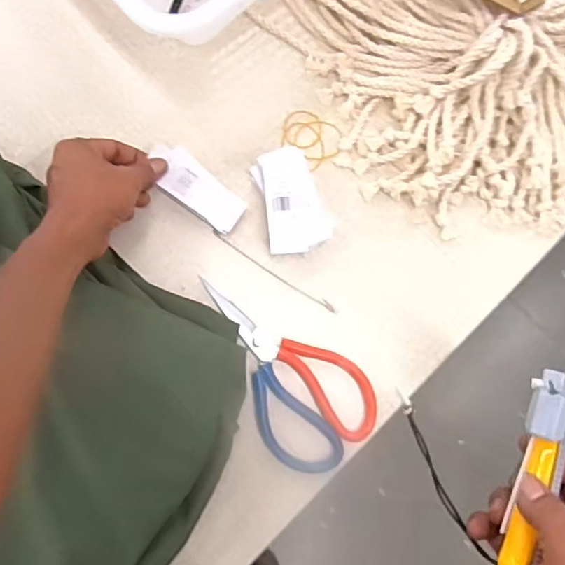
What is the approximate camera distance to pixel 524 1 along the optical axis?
0.486 m

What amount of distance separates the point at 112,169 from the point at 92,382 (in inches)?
6.37

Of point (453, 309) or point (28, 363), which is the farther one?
point (453, 309)

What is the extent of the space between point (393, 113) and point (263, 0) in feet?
0.559

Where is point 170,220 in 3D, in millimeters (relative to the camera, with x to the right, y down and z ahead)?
(-103, -57, 494)

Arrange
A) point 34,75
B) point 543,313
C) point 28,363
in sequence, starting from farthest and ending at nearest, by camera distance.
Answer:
point 543,313 > point 34,75 > point 28,363

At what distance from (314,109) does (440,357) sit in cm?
25.7

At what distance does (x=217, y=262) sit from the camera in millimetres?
497

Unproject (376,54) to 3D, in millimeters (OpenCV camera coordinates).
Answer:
(89, -219, 522)

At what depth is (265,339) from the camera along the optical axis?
49.0 centimetres

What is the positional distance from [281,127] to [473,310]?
0.245 metres

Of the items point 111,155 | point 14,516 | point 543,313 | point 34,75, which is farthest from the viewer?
point 543,313

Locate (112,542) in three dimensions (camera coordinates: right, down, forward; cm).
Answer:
(-12.3, 18.6, 39.9)

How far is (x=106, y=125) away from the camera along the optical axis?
1.645 ft

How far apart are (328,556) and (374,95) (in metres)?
1.053

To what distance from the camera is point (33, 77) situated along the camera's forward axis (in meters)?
0.505

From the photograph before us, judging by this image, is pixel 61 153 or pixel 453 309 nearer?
pixel 61 153

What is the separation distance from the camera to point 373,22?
1.694ft

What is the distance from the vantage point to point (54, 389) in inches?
15.26

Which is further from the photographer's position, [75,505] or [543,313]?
[543,313]

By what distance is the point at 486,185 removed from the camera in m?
0.524

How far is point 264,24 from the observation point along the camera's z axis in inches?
20.66

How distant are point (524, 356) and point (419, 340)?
0.957 meters
